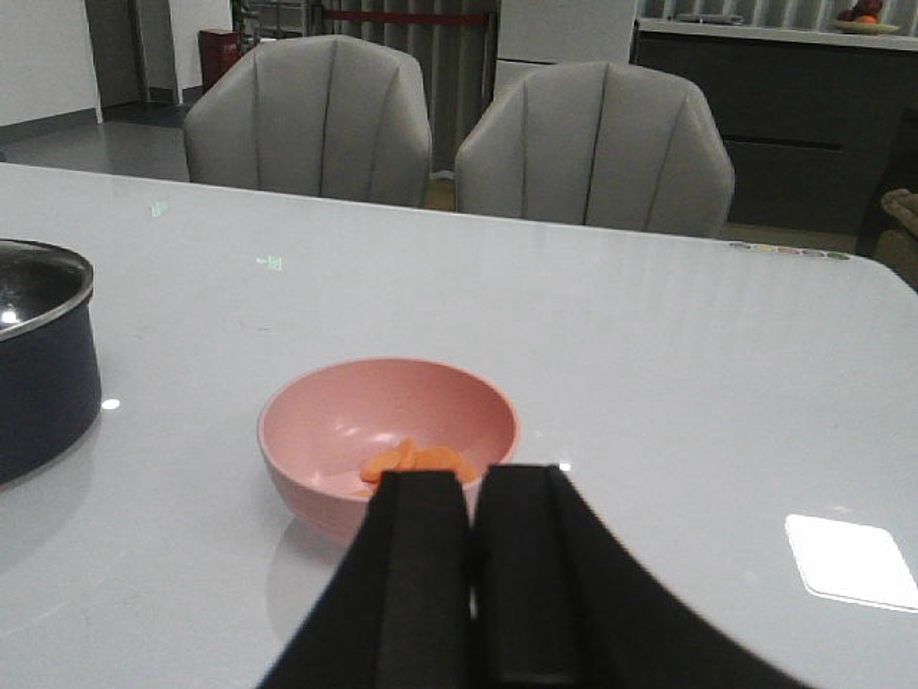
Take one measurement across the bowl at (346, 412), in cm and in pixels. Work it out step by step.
Physical size ≈ 13.9 cm
Opposite edges: (271, 473), (513, 406)
Size in the image = √((513 - 271)² + (473 - 406)²) = 251 px
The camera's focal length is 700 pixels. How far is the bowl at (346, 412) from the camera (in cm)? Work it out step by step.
Distance = focal length × physical size / size in the image = 700 × 13.9 / 251 = 38.8 cm
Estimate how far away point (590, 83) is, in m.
1.306
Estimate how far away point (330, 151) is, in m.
1.390
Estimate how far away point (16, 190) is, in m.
0.926
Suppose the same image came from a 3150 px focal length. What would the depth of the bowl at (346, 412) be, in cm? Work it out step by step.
Distance = focal length × physical size / size in the image = 3150 × 13.9 / 251 = 174.4 cm
